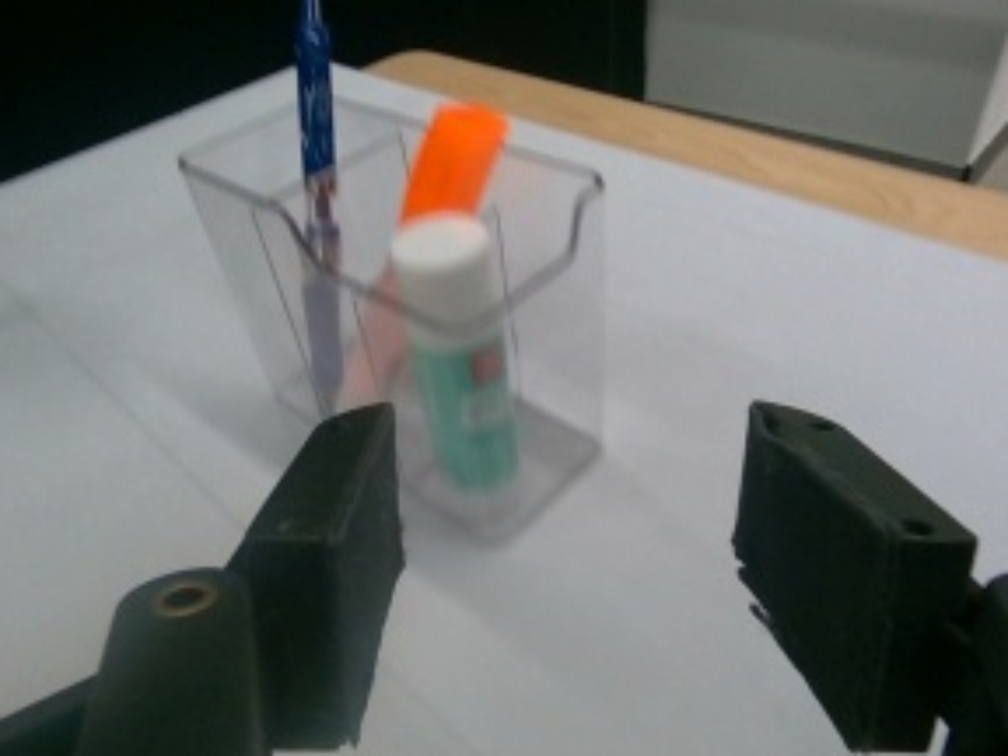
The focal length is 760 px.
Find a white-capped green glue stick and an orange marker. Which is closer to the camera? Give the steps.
White-capped green glue stick: at (456, 344), depth: about 18.3 cm
Orange marker: at (453, 166), depth: about 21.3 cm
Depths: 18.3 < 21.3
Closer: white-capped green glue stick
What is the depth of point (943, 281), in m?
0.318
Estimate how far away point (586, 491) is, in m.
0.255
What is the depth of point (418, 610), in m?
0.228
